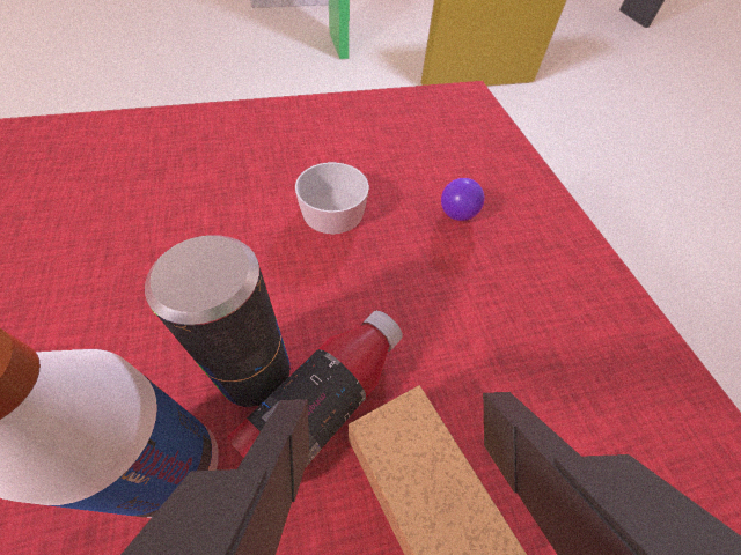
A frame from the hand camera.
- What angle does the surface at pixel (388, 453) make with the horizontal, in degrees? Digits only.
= 0
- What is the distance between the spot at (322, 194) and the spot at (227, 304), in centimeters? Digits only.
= 25.2
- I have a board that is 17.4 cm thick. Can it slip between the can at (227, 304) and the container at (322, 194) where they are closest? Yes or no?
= no
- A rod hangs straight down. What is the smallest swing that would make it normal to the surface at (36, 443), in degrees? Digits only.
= 64
